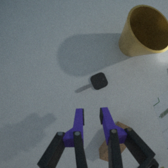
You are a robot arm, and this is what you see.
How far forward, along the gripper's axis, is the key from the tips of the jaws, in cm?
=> 7.6 centimetres
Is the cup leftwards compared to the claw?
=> no
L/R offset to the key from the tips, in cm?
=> right: 1.3 centimetres
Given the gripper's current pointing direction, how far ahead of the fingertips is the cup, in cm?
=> 7.4 centimetres
